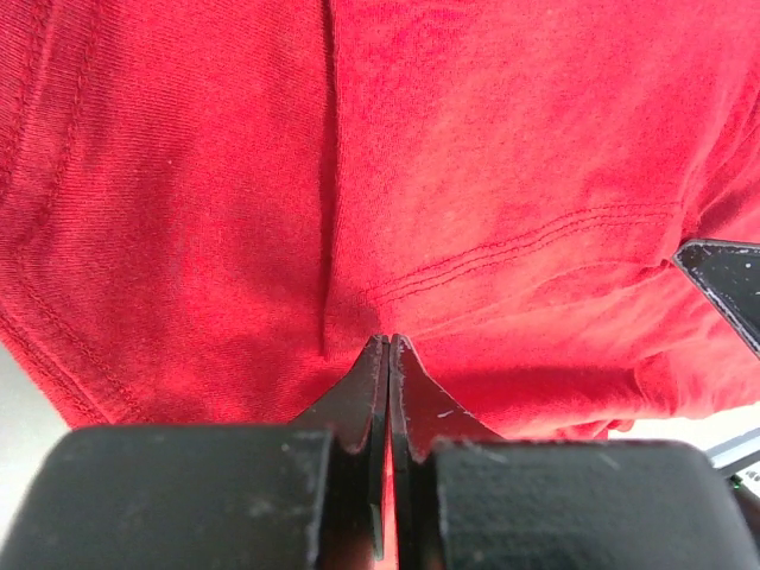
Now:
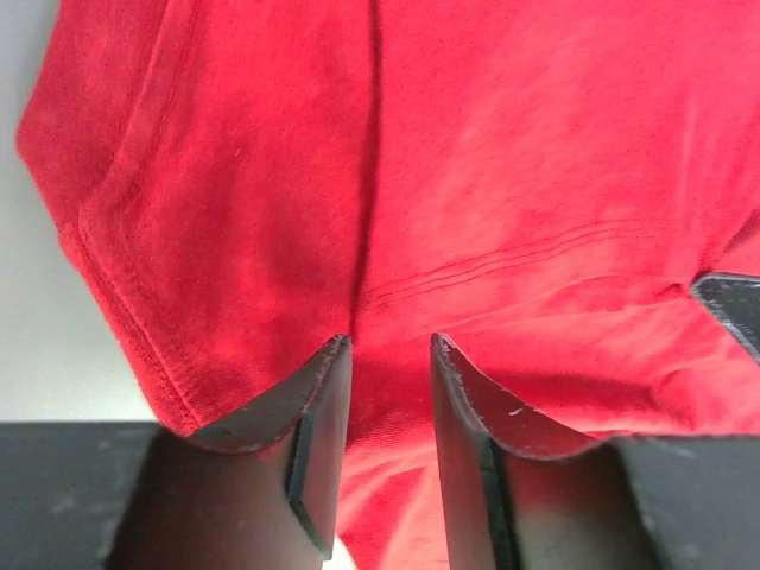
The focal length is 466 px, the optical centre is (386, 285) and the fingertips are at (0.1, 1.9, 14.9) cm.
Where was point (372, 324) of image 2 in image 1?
[342, 337]
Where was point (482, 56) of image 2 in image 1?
[454, 37]
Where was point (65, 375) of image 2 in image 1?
out of view
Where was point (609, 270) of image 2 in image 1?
[595, 259]
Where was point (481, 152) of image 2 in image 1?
[455, 145]
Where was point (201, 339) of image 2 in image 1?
[145, 375]
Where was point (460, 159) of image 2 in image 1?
[432, 155]
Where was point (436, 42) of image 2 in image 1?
[399, 23]
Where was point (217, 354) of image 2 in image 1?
[167, 388]
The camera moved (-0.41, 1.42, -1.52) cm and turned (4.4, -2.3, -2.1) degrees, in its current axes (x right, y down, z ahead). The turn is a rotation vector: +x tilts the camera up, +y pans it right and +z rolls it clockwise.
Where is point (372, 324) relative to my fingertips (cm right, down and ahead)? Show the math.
Same point in image 1: (342, 337)
Lens distortion: small
With the camera's turn undone = (342, 337) rotated by (-4.4, 2.3, 2.1) degrees = (358, 372)
Disparity in y = 372 - 324 = 48 px
Pixels from centre = 372 - 285 = 87 px
Depth = (focal length * move down - pixels from centre * move ahead) / disparity = (466 * 1.42 - 87 * (-1.52)) / 48 = (661.72 - (-132.24)) / 48 = 793.96 / 48 = 16.5 cm
Right of the camera = (x - centre x) * depth / focal length = (372 - 386) * 16.5 / 466 = -0.5 cm
Down from the camera = (y - centre y) * depth / focal length = (324 - 285) * 16.5 / 466 = 1.4 cm
From the fingertips = (right, down, depth) - fingertips = (-0.5, 1.4, 16.5) - (0.1, 1.9, 14.9) = (-0.6, -0.5, 1.6) cm
If I closed now, would that point be between the fingertips? maybe
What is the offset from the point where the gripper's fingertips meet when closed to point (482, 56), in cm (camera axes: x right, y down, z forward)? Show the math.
Same point in image 1: (454, 37)
Lens distortion: small
With the camera's turn undone = (454, 37) rotated by (-4.4, 2.3, 2.1) degrees = (479, 83)
Disparity in y = 83 - 56 = 27 px
Pixels from centre = 83 - 285 = -202 px
Depth = (focal length * move down - pixels from centre * move ahead) / disparity = (466 * 1.42 - (-202) * (-1.52)) / 27 = (661.72 - 307.04) / 27 = 354.68 / 27 = 13.1 cm
Right of the camera = (x - centre x) * depth / focal length = (482 - 386) * 13.1 / 466 = 2.7 cm
Down from the camera = (y - centre y) * depth / focal length = (56 - 285) * 13.1 / 466 = -6.4 cm
From the fingertips = (right, down, depth) - fingertips = (2.7, -6.4, 13.1) - (0.1, 1.9, 14.9) = (2.6, -8.3, -1.8) cm
If I closed now, would that point be between the fingertips? no
